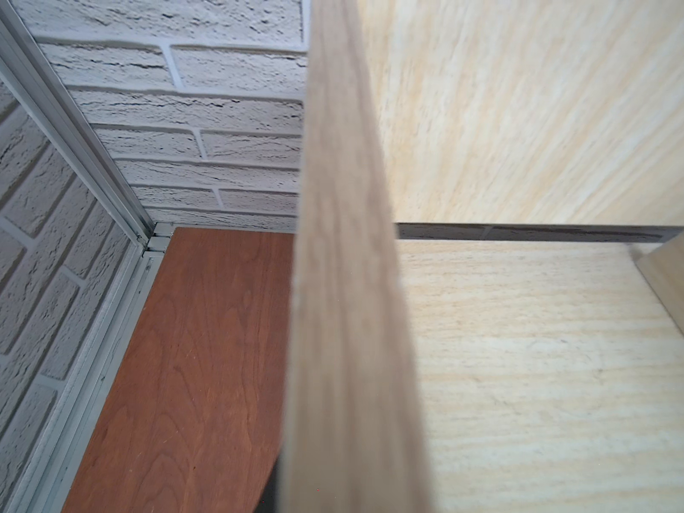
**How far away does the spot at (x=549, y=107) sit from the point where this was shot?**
10.2 centimeters

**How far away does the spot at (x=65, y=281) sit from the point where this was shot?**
37.1 centimeters

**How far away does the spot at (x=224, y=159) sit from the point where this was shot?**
40.2 centimeters

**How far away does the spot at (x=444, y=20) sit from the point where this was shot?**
8.3 centimeters

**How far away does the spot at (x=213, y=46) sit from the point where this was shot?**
29.2 centimeters

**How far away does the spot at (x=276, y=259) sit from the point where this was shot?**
45.6 centimeters

